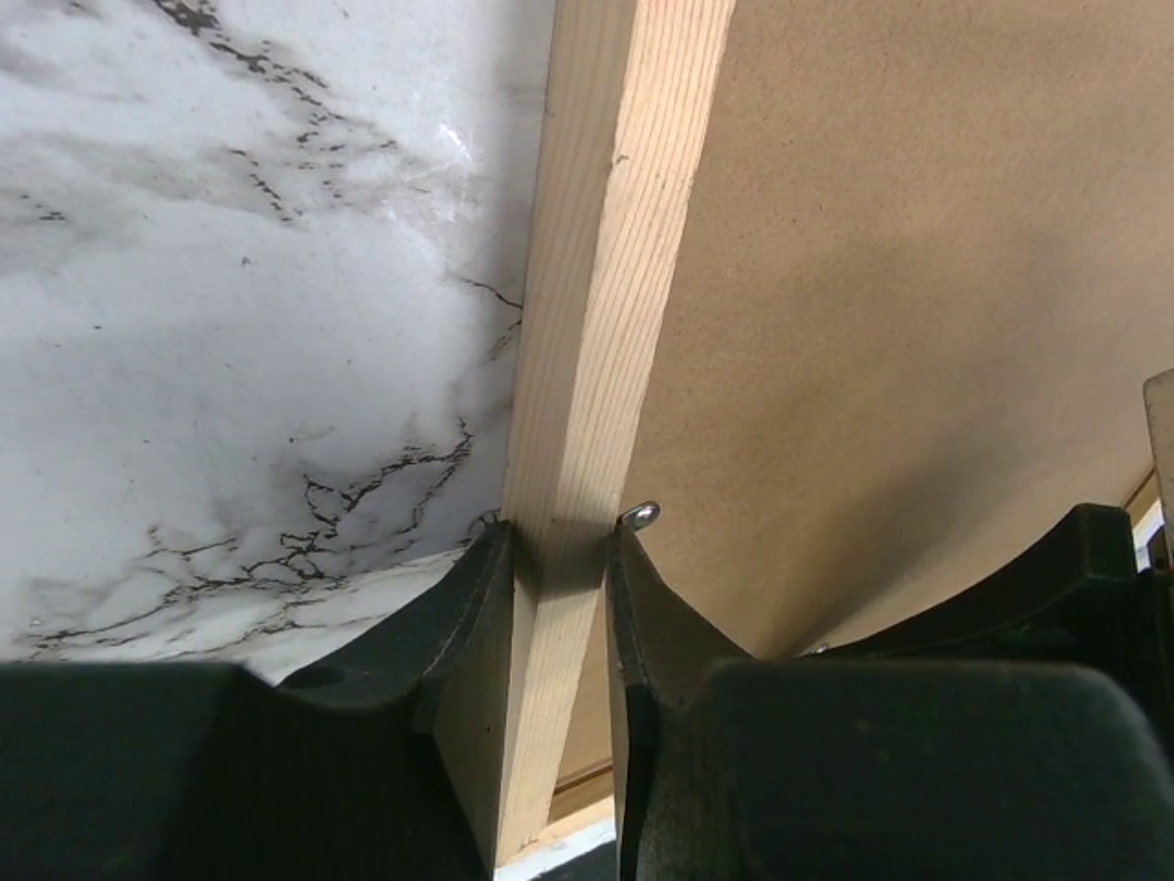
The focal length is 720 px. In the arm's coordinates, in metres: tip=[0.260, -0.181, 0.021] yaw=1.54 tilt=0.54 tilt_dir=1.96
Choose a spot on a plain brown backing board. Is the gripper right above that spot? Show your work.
Plain brown backing board: at (919, 320)
Going straight down, the gripper lands at: (560, 540)
Error right in the image ≈ 0.103 m
Error up in the image ≈ 0.023 m
Image right, in the arm's axes = (cos(yaw), sin(yaw)) = (cos(1.54), sin(1.54)) = (0.031, 1.000)
Image up, in the arm's axes = (-sin(yaw), cos(yaw)) = (-1.000, 0.031)
Move = error right · image right + error up · image up = 0.103 · (0.031, 1.000) + 0.023 · (-1.000, 0.031) = (-0.020, 0.104) m
New position = tip + move = (0.260, -0.181) + (-0.020, 0.104) = (0.240, -0.077) m
Distance to move = √((-0.020)² + 0.104²) = 0.106 m
Lined up (within 0.02 m)? 0.106 ≥ 0.02, so no
